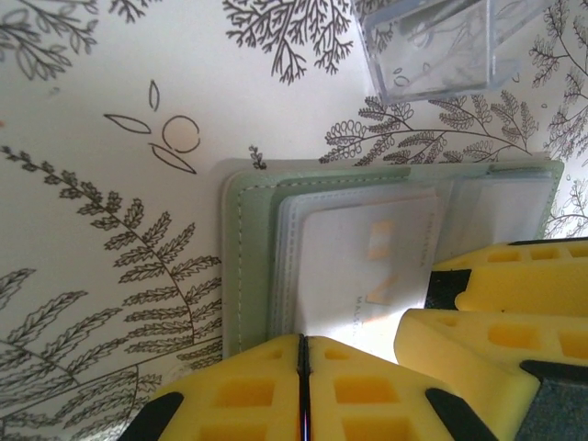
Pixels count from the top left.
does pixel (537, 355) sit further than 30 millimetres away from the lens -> Yes
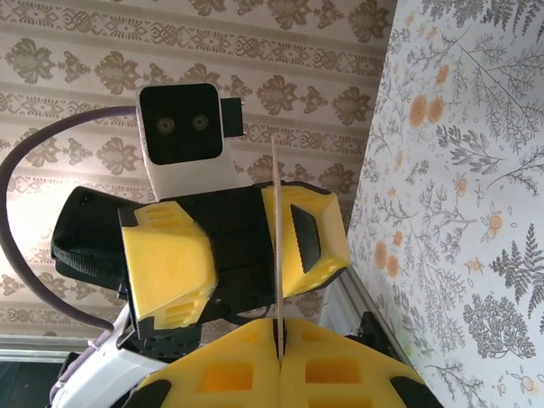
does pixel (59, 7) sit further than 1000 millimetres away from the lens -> No
